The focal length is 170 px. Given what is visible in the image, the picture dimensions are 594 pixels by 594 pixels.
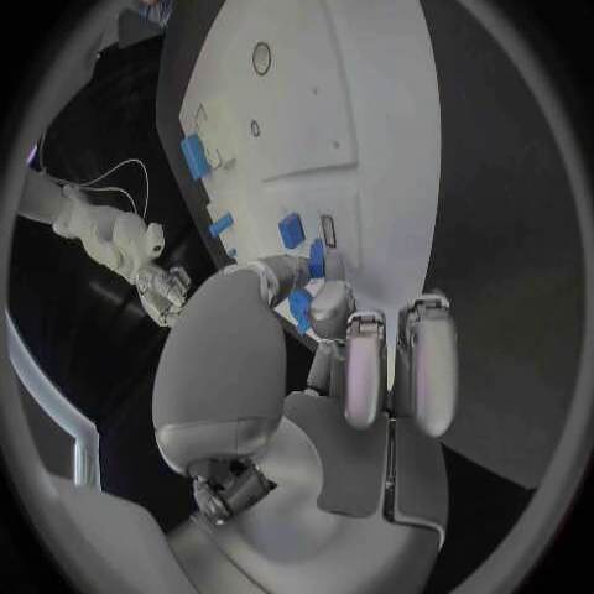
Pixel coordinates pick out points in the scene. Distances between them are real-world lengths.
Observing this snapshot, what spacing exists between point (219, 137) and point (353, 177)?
0.163 metres

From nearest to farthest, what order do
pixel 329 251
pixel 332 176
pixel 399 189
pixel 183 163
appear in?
pixel 399 189 < pixel 332 176 < pixel 329 251 < pixel 183 163

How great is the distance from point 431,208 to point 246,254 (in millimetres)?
285

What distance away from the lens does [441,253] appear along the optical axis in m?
0.082

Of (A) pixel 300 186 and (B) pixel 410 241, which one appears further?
(A) pixel 300 186

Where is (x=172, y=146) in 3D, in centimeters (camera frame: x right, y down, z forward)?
(-35.1, -33.4, 31.2)

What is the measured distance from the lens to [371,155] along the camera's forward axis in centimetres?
8.2

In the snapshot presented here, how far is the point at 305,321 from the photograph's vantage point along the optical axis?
0.239 metres

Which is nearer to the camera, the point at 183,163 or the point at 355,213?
the point at 355,213

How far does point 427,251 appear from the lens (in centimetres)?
8.8

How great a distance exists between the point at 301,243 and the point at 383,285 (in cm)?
8.6

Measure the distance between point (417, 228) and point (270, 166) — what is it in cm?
12.8

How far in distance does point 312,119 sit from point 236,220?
0.199m

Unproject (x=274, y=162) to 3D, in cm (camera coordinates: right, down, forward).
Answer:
(-2.2, -9.5, 13.0)

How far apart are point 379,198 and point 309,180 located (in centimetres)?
5.8

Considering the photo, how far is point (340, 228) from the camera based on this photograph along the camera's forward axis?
0.122m

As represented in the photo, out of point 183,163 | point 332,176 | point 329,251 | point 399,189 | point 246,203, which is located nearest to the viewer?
point 399,189

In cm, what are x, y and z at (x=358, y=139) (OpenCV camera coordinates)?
(3.6, -7.8, 8.2)

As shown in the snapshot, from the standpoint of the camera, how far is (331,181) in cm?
11.2

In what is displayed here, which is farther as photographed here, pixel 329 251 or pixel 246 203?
pixel 246 203

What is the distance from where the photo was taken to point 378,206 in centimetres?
9.8

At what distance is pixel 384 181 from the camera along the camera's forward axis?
86mm

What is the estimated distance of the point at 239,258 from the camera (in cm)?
33.7
